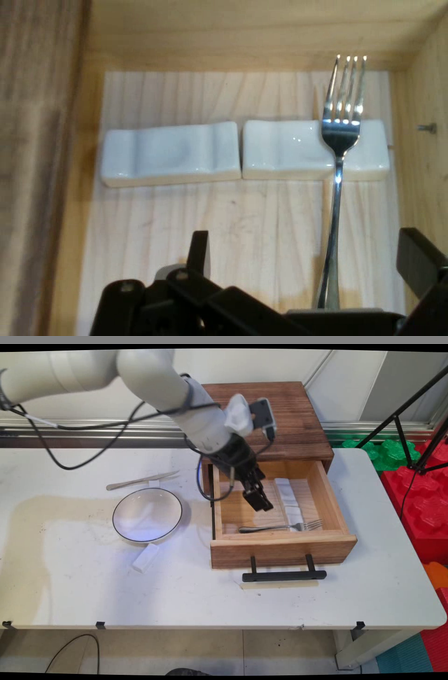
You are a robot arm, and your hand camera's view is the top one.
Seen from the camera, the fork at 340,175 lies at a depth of 31 cm.
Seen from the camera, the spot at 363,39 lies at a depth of 30 cm.
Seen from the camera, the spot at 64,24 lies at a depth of 25 cm.
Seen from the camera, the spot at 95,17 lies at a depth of 29 cm.
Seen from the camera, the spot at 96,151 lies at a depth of 34 cm.
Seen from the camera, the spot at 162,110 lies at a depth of 35 cm.
